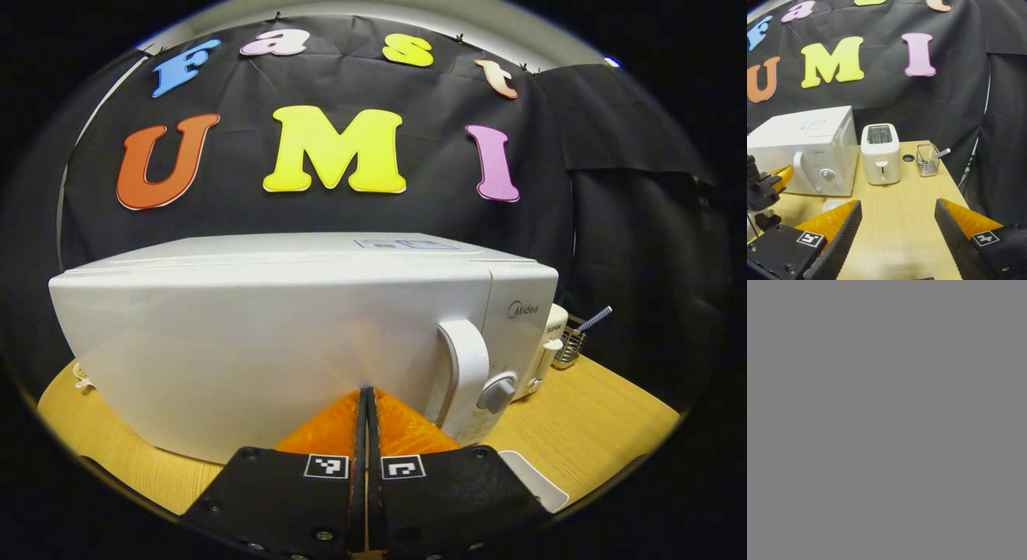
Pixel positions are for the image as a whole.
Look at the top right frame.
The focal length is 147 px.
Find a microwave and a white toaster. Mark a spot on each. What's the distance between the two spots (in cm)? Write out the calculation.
Microwave: at (807, 151), depth ≈ 32.9 cm
White toaster: at (880, 153), depth ≈ 44.0 cm
Difference in the image plane ≈ 17.9 cm
Depth difference = 44.0 - 32.9 = 11.1 cm
Straight-line distance = √(difference in the image plane² + depth difference²) = √(17.9² + 11.1²) = 21.1 cm
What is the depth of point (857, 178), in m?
0.54
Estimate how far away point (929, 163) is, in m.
0.52
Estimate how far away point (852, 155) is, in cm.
54.1
